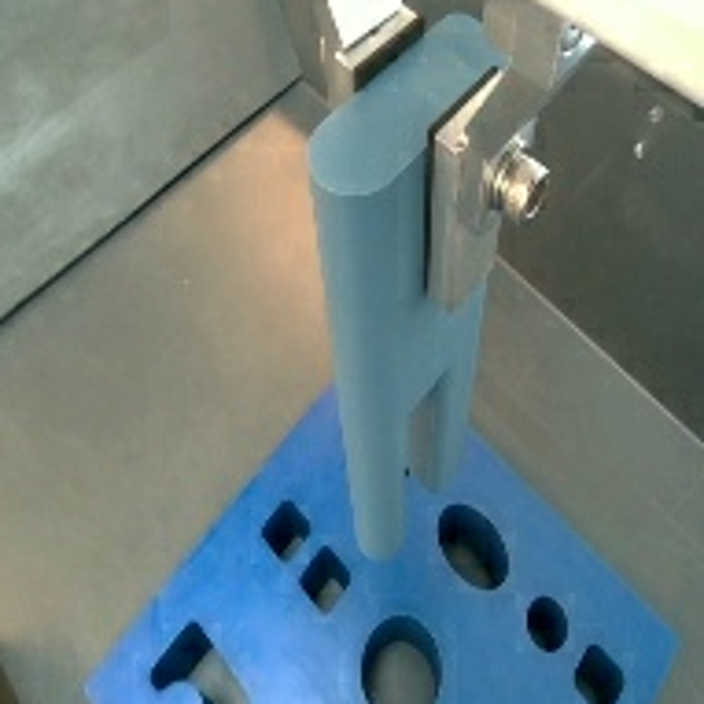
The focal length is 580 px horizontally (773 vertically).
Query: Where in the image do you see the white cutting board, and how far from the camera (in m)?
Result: This photo doesn't show any white cutting board.
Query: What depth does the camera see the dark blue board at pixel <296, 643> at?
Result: Close to 0.315 m.
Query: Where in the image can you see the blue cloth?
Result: I don't see any blue cloth in this image.
